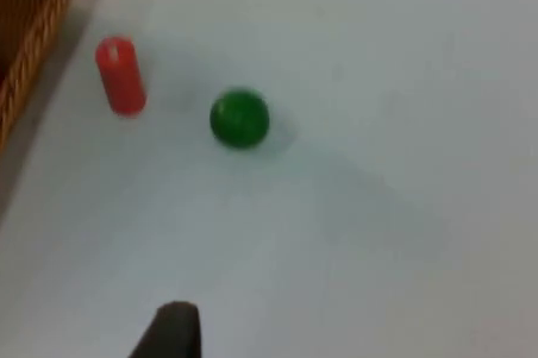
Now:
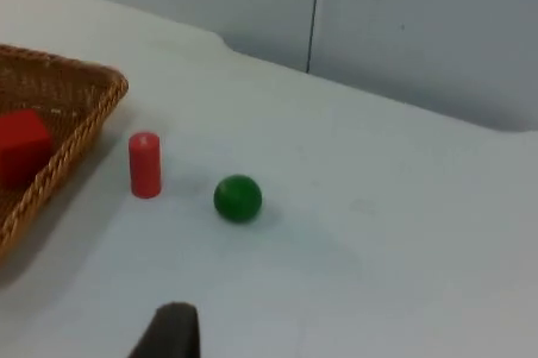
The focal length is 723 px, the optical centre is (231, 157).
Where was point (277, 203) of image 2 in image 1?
[290, 112]
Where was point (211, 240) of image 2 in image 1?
[210, 174]
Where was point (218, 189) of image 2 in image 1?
[215, 109]
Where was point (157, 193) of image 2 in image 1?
[141, 107]
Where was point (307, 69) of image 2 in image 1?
out of view
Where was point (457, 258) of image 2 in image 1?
[512, 182]
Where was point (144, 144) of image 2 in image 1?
[115, 58]
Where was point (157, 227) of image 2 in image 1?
[144, 159]
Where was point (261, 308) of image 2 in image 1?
[272, 273]
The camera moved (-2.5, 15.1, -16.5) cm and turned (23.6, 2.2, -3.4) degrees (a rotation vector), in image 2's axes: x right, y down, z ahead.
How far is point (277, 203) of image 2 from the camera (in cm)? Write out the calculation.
Same point in image 1: (290, 112)
Lens distortion: small
With the camera's turn undone = (290, 112) rotated by (-23.6, -2.2, 3.4) degrees = (258, 423)
Disparity in y = 423 − 203 = 220 px
Pixels from centre = 423 − 157 = 266 px
Depth = (focal length × move down − pixels from centre × move ahead) / disparity = (723 × 15.1 − 266 × (-16.5)) / 220 = (10917.3 − (-4389)) / 220 = 15306.3 / 220 = 69.6 cm
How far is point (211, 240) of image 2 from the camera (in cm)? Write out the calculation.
Same point in image 1: (210, 174)
Lens distortion: small
With the camera's turn undone = (210, 174) rotated by (-23.6, -2.2, 3.4) degrees = (168, 491)
Disparity in y = 491 − 240 = 251 px
Pixels from centre = 491 − 157 = 334 px
Depth = (focal length × move down − pixels from centre × move ahead) / disparity = (723 × 15.1 − 334 × (-16.5)) / 251 = (10917.3 − (-5511)) / 251 = 16428.3 / 251 = 65.5 cm
